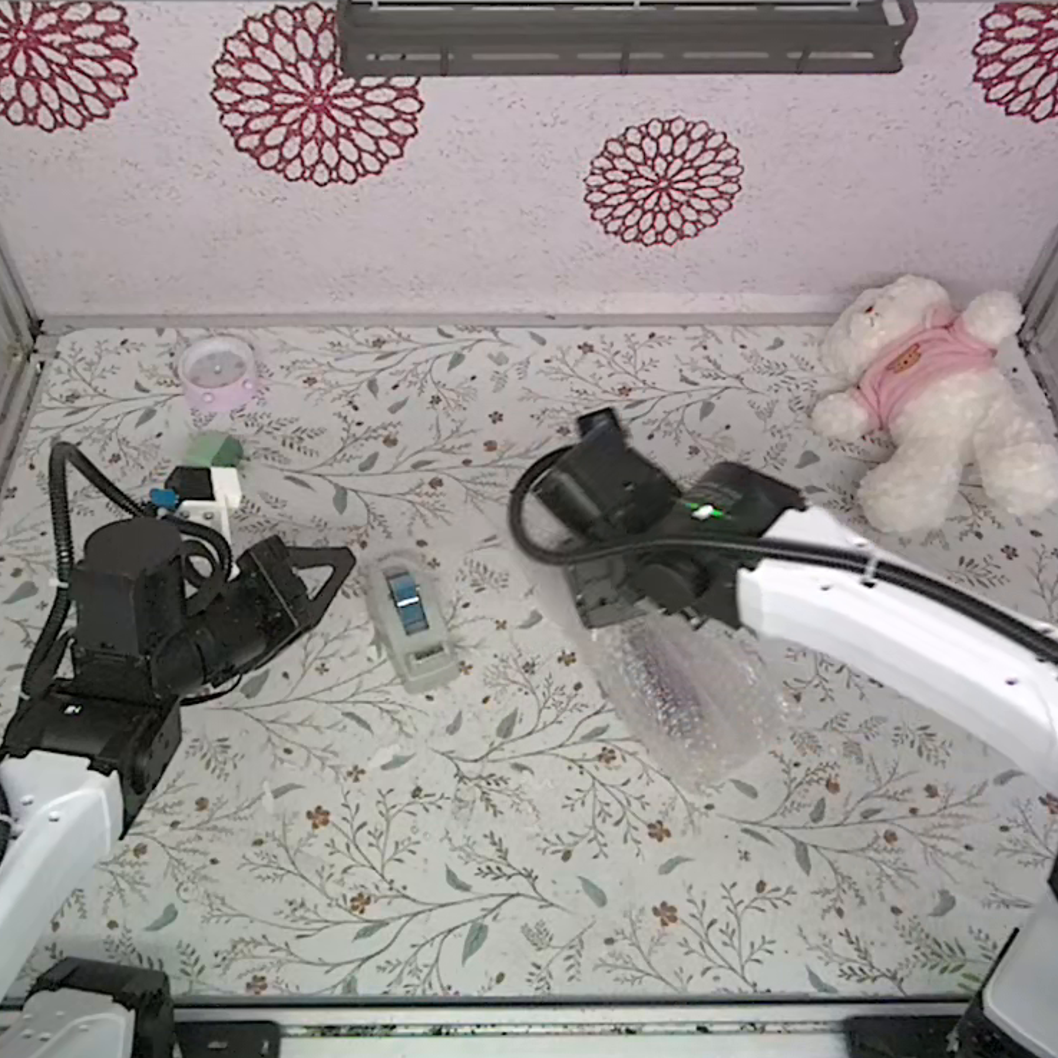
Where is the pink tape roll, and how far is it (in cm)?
(224, 382), 115.1 cm
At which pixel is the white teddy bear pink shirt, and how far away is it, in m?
(921, 376), 1.070 m
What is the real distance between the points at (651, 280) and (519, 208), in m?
0.186
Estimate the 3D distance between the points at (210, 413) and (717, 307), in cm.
60.2
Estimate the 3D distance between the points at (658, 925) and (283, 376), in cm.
67.4
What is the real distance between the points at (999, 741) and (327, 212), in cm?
87.4
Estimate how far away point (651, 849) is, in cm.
86.4
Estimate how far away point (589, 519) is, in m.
0.655
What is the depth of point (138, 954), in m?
0.813
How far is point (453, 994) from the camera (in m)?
0.798
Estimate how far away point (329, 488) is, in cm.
109.2
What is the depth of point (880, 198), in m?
1.159
